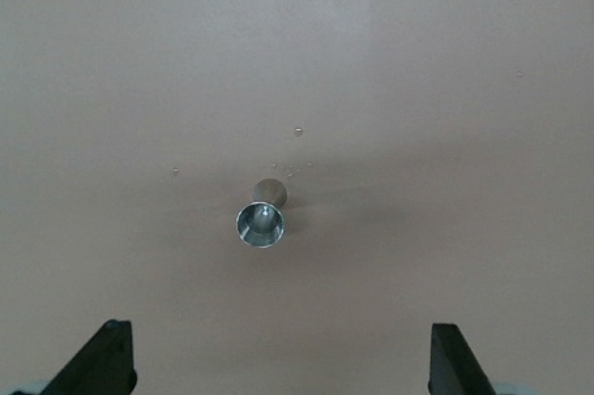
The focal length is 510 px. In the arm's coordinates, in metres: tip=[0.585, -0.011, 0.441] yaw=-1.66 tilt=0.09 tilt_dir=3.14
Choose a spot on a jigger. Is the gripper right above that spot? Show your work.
Jigger: at (261, 226)
Where the gripper would land: (305, 126)
Offset right in the picture: about -0.045 m
Offset up in the picture: about -0.090 m
Picture right, in the arm's axes = (cos(yaw), sin(yaw)) = (cos(-1.66), sin(-1.66)) = (-0.089, -0.996)
Picture up, in the arm's axes = (-sin(yaw), cos(yaw)) = (0.996, -0.089)
Move = offset right * picture right + offset up * picture up = -0.045 * (-0.089, -0.996) + (-0.090) * (0.996, -0.089) = (-0.086, 0.053) m
Target = tip + move = (0.585, -0.011) + (-0.086, 0.053) = (0.499, 0.042) m
Distance to move = sqrt((-0.086)^2 + 0.053^2) = 0.101 m
Lined up (within 0.02 m)? 0.101 >= 0.02, so no
